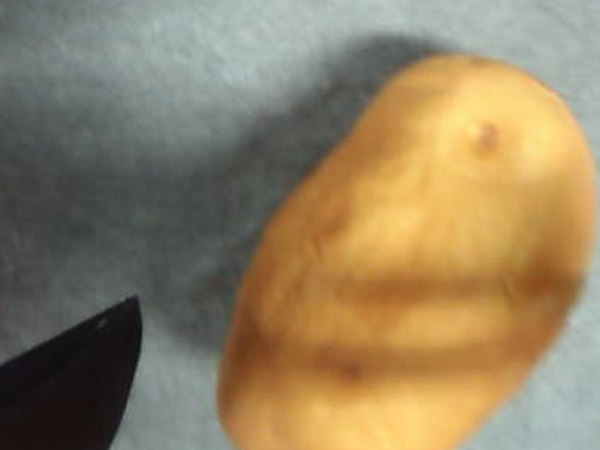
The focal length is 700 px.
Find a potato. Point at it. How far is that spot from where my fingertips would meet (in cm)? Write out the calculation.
Where the fingertips would meet: at (379, 319), depth ≈ 13.3 cm
Potato: at (415, 271), depth ≈ 12.2 cm
Ahead = object depth - fingertip depth = 12.2 - 13.3 = -1.1 cm
Right of the fingertips ≈ 0.6 cm
Down from the fingertips ≈ -1.1 cm
Straight-line distance = √(ahead² + right² + down²) = √((-1.1)² + 0.6² + (-1.1)²) = 1.7 cm
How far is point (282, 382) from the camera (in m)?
0.129
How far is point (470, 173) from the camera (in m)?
0.125
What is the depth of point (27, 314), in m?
0.177
